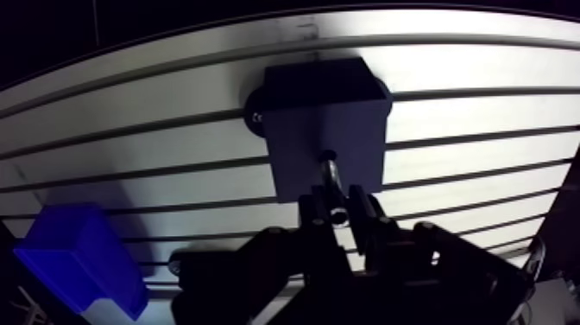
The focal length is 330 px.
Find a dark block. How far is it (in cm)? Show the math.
Location: (327, 99)
Edge pixels: (265, 136), (385, 122)
Span in pixels = √((385 − 265)² + (136 − 122)²) = 121 px
Physical span ≈ 7.3 cm
Distance from the camera = focal length × physical span ÷ span in pixels = 330 × 7.3 ÷ 121 = 19.9 cm
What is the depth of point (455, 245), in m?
0.115
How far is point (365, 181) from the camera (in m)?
0.220
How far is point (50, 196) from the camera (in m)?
0.330
